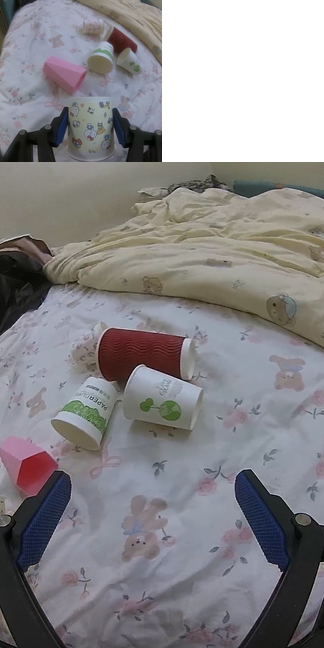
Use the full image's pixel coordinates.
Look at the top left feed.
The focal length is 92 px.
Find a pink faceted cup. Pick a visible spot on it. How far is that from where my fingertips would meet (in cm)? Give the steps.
Where the fingertips would meet: at (90, 110), depth ~ 13.1 cm
Pink faceted cup: at (64, 74), depth ~ 18.5 cm
Ahead = object depth - fingertip depth = 18.5 - 13.1 = 5.4 cm
Right of the fingertips ~ -5.3 cm
Down from the fingertips ~ -6.0 cm
Total distance = sqrt(ahead**2 + right**2 + down**2) = sqrt(5.4**2 + (-5.3)**2 + (-6.0)**2) = 9.7 cm
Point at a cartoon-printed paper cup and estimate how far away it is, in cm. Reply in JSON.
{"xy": [90, 129], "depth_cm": 8.5}
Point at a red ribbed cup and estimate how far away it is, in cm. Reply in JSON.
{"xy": [121, 41], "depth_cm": 27.2}
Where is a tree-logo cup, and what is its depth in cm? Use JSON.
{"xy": [129, 61], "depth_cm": 25.5}
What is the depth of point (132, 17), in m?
0.356
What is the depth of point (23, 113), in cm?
17.4
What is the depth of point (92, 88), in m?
0.252
